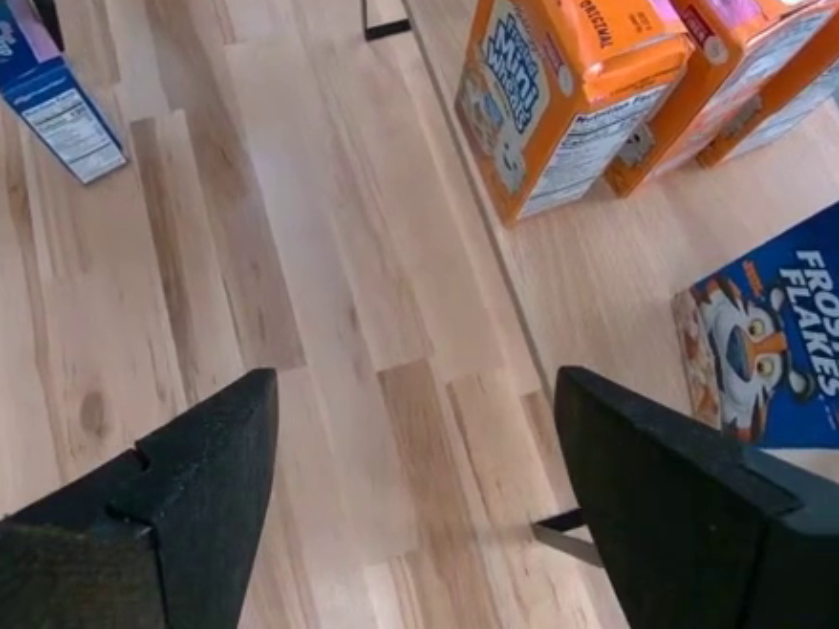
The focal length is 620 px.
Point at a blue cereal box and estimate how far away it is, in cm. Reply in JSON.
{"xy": [822, 324], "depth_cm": 19.8}
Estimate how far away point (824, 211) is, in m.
0.20
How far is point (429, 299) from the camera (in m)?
0.45
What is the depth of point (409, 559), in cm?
40.1
